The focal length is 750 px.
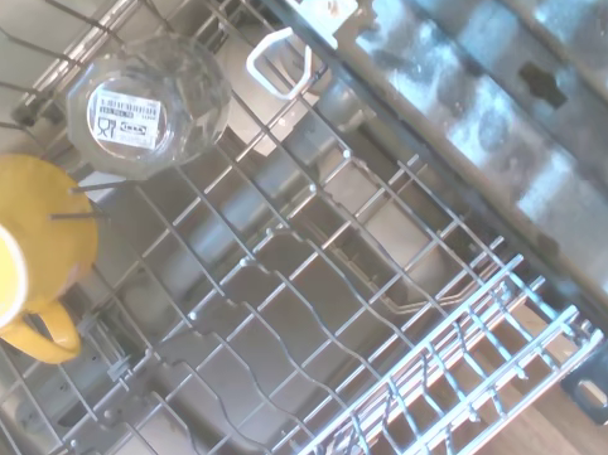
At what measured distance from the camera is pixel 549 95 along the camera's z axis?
11.55 inches

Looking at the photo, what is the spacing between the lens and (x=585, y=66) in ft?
0.936

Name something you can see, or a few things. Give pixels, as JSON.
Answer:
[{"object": "clear glass", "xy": [144, 110]}]

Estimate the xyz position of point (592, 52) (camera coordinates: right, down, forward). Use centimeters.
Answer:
(10.7, -6.5, 28.4)

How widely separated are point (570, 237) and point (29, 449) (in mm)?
488

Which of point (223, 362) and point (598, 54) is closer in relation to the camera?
point (598, 54)

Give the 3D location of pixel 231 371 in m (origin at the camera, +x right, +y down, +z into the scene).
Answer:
(-0.058, 0.114, 0.598)

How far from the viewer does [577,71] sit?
0.287 metres

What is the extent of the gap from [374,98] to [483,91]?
4.5 cm

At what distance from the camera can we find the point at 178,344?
1.956 ft

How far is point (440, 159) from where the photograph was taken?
0.314 meters

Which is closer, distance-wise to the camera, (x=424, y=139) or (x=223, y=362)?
(x=424, y=139)

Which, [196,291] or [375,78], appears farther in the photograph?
[196,291]

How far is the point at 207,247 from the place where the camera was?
1.918 ft

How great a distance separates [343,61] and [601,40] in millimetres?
97

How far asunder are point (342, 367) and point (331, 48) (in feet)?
1.089

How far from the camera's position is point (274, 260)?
0.581m

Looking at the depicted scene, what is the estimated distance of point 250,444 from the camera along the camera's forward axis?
1.945 feet
